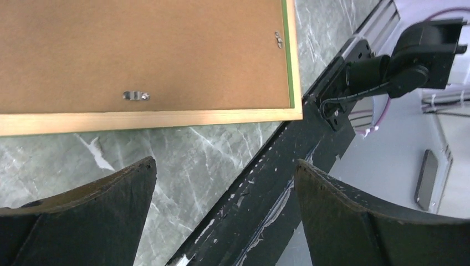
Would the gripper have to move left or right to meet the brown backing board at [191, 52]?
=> Left.
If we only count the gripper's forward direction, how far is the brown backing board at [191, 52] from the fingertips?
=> 140 millimeters.
